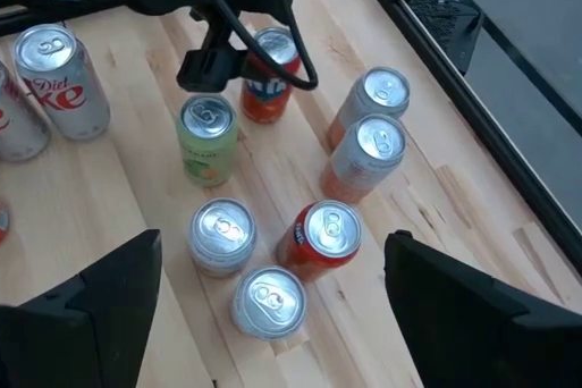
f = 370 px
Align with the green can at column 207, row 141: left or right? left
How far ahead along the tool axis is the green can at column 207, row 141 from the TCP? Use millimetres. around 267 millimetres
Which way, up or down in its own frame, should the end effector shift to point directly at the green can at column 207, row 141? down
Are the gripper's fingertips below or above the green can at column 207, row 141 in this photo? below
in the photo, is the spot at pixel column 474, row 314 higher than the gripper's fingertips no
